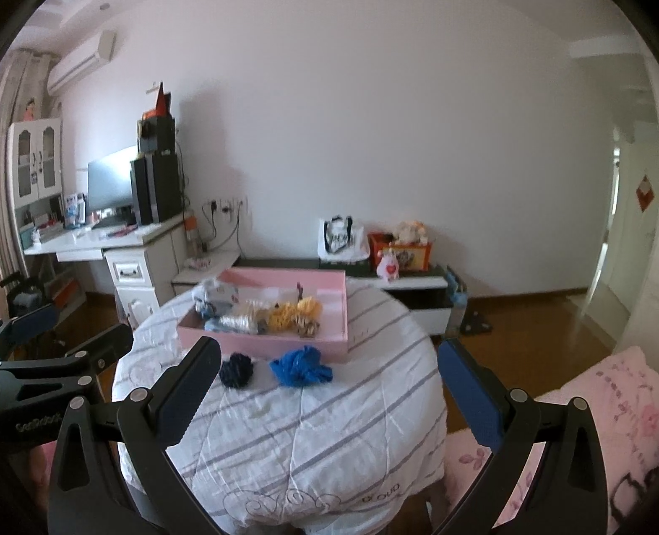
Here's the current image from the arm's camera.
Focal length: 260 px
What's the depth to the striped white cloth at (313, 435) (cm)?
27.7 cm.
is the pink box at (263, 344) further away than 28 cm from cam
Yes.
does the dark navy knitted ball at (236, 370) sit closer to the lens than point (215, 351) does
No.
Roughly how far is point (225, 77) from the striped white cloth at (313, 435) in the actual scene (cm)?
179.0 cm.
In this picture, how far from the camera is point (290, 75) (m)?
1.224 m.
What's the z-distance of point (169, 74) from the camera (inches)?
44.5 in.
